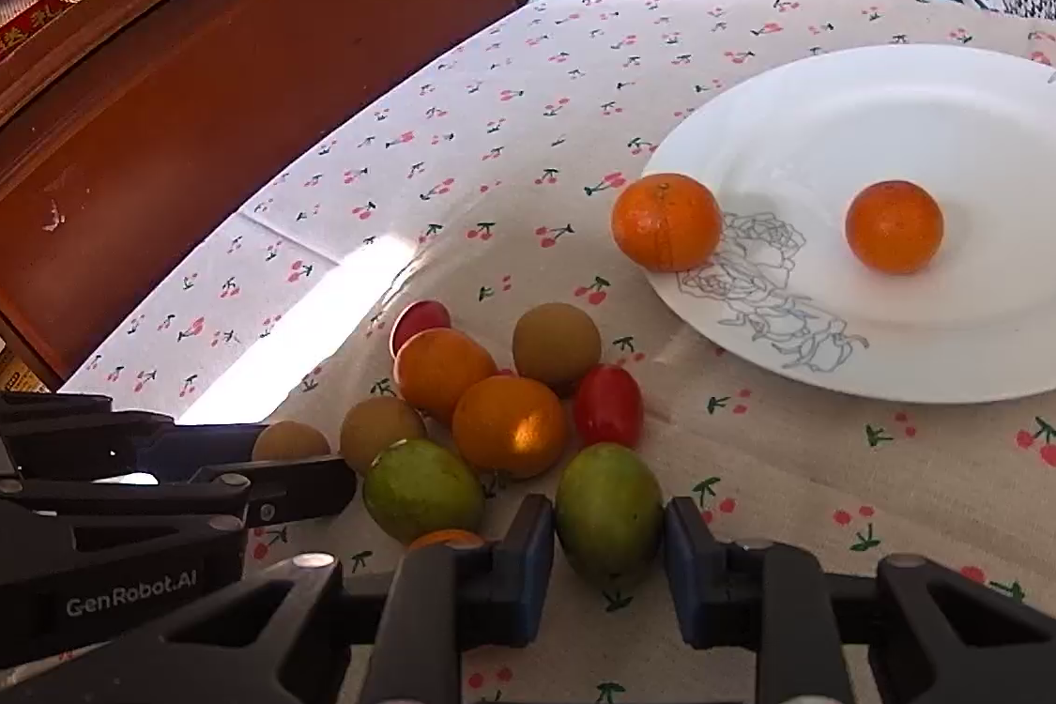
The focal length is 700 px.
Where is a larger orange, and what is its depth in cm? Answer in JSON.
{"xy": [664, 219], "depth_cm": 20.7}
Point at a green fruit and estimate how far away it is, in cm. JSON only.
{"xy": [419, 486], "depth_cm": 17.4}
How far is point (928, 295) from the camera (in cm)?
19.4
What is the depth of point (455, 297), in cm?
26.4
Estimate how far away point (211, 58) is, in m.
0.350
